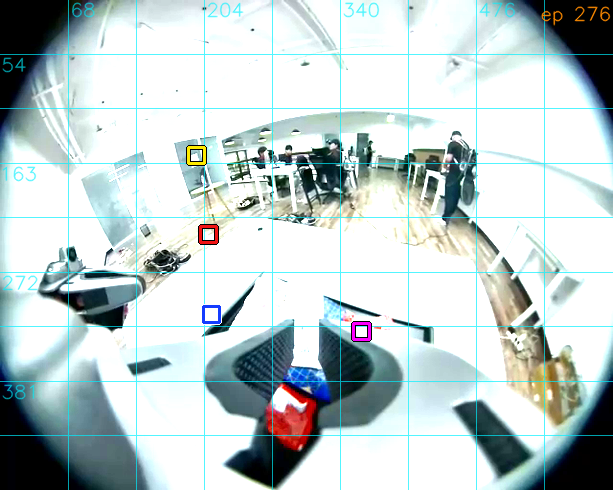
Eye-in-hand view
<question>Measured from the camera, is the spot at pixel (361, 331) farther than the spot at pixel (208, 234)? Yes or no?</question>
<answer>No.</answer>
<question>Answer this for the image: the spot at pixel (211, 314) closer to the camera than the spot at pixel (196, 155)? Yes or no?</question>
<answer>Yes.</answer>
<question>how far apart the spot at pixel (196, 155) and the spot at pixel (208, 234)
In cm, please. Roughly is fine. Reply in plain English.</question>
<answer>About 408 cm.</answer>
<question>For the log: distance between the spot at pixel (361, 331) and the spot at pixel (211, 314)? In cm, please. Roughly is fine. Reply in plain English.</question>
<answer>approx 30 cm</answer>
